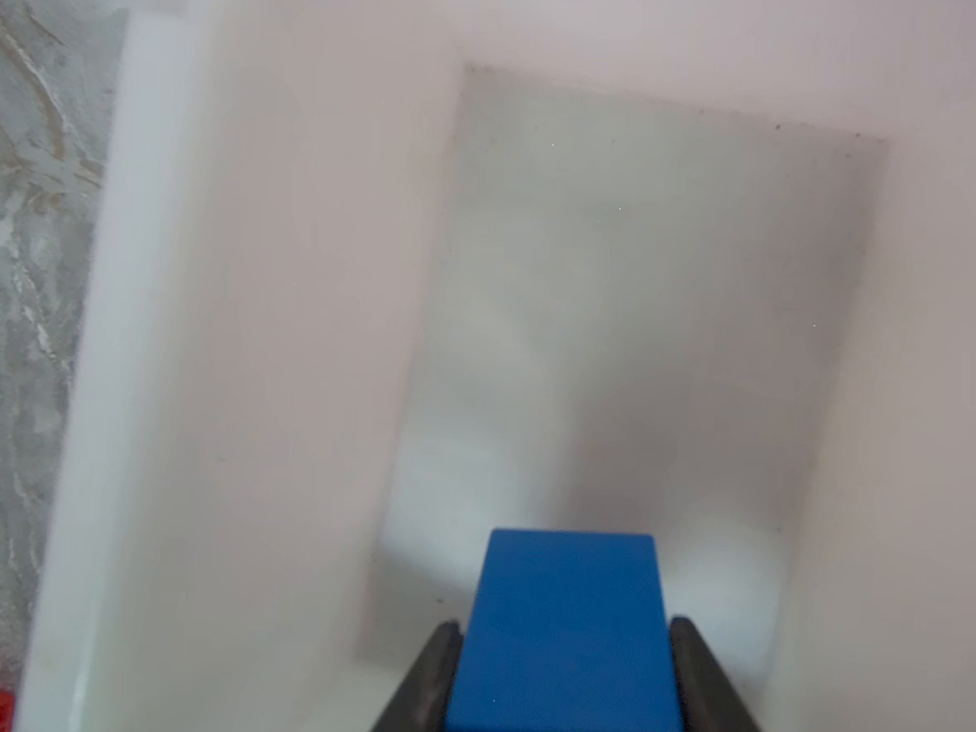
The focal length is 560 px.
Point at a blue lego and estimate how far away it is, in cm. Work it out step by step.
Pixel: (565, 724)
Edge pixels: (453, 686), (675, 686)
Span in pixels = 675 − 453 = 222 px
Physical span ≈ 3.1 cm
Distance = focal length × physical span ÷ span in pixels = 560 × 3.1 ÷ 222 = 7.8 cm
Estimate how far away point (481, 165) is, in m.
0.139
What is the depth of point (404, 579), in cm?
14.5
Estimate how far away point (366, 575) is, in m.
0.143
